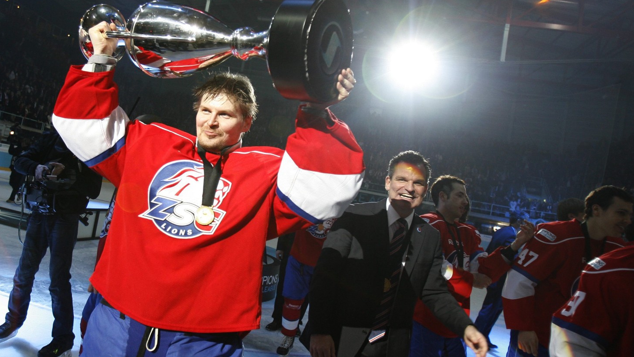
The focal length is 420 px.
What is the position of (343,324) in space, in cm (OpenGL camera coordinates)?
(13, -69, -199)

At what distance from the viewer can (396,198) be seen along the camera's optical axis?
227 cm

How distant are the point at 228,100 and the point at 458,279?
2.05 metres

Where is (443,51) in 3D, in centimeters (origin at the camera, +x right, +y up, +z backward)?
(381, 382, -1269)

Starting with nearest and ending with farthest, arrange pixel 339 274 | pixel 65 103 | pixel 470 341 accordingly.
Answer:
pixel 65 103, pixel 470 341, pixel 339 274

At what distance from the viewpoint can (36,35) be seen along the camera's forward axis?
16.8 metres

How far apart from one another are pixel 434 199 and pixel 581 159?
1467 cm

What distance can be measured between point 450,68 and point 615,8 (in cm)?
463

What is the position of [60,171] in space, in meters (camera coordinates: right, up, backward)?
(-1.82, 0.05, -3.01)

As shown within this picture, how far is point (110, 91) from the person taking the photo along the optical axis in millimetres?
1366

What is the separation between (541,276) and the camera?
2.38m

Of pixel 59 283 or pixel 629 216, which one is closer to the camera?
pixel 629 216

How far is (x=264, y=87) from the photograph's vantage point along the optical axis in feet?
59.8

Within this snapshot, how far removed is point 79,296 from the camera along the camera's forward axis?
423 cm

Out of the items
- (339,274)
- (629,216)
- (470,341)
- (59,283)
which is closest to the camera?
(470,341)

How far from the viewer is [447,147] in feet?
55.7

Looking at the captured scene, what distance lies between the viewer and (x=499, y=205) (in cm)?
1366

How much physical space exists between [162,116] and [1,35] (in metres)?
6.07

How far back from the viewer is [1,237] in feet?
18.7

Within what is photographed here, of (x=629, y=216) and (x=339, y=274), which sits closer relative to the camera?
(x=339, y=274)

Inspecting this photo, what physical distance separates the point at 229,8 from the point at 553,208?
12.9 m

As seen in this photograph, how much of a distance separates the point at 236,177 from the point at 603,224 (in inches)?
87.2

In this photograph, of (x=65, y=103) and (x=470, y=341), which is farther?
(x=470, y=341)
